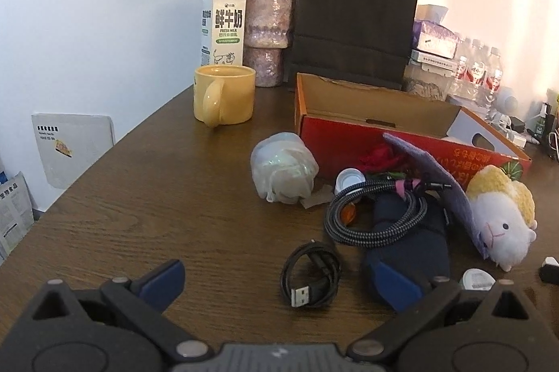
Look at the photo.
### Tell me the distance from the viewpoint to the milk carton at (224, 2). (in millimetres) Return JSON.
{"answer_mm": 508}

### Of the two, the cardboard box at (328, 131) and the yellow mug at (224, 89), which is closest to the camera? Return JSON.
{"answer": "cardboard box"}

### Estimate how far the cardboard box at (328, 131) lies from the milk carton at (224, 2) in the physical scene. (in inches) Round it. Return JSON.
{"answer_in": 16}

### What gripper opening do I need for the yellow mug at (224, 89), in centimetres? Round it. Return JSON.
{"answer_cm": 9}

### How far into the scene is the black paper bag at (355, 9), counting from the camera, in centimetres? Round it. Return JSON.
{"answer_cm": 55}

